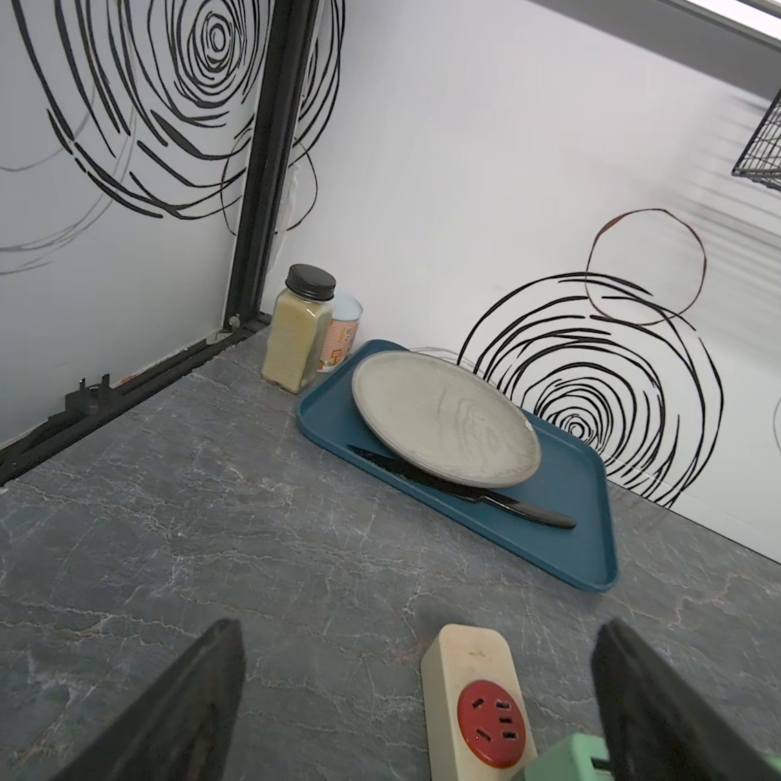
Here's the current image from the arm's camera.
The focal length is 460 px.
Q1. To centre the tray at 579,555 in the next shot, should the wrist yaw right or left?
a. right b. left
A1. a.

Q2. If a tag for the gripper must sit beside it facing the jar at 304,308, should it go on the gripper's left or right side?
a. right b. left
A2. b.

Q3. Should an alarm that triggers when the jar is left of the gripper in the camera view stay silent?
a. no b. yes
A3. a.

